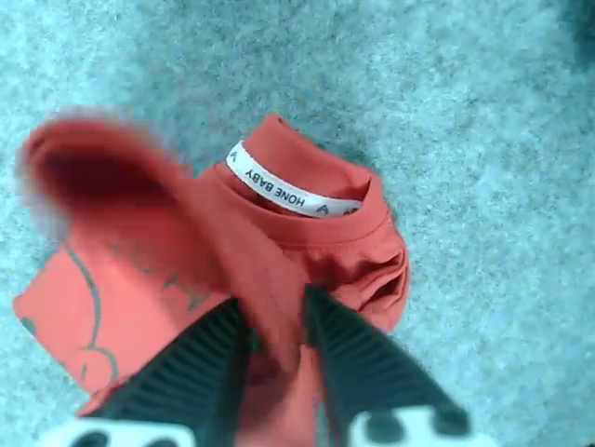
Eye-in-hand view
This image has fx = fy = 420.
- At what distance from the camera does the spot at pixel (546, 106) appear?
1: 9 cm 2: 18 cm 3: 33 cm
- 2
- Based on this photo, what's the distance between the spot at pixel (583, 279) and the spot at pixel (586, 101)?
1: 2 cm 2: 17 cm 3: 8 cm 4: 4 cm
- 3
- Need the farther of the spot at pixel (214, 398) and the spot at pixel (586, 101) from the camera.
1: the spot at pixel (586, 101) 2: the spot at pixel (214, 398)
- 1
